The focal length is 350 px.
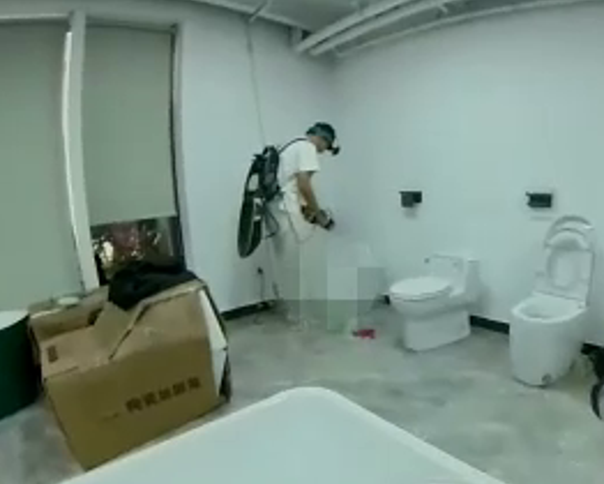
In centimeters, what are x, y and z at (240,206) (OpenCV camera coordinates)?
(-52.4, -30.8, 315.4)

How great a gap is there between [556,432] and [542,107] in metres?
2.042

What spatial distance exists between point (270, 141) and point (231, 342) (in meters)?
1.764

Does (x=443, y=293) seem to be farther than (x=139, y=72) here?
No

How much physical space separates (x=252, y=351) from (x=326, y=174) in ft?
6.299

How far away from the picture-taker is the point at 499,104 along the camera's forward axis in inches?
86.50

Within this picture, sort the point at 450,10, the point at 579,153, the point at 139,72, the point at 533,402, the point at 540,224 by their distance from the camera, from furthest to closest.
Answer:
the point at 139,72, the point at 450,10, the point at 540,224, the point at 579,153, the point at 533,402

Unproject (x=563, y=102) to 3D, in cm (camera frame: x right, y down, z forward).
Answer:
(158.1, -100.9, 182.8)

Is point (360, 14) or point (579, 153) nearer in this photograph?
point (579, 153)

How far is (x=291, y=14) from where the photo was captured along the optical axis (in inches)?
117.70

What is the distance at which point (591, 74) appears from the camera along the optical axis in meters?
1.666

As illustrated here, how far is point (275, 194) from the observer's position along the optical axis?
9.217 feet

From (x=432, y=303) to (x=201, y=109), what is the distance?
2.347 meters

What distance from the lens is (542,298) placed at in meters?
1.748

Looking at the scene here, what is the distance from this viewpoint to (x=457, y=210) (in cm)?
254.1

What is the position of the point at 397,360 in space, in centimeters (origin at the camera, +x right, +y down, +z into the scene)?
(58.1, 74.2, 203.8)

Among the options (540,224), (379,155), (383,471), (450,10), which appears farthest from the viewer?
(379,155)

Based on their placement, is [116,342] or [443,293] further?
[443,293]

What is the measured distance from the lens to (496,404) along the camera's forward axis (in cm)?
139.8

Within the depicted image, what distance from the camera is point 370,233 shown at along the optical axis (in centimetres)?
331.6

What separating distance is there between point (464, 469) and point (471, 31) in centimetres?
290.4

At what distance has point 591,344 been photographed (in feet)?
5.563

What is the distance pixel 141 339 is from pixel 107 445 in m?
0.490
